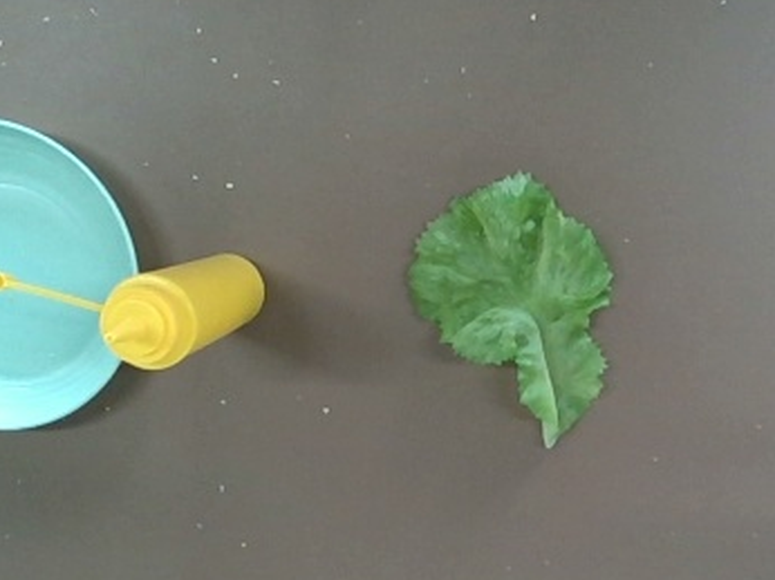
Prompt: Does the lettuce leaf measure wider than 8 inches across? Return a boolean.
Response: False

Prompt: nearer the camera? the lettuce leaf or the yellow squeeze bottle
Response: yellow squeeze bottle

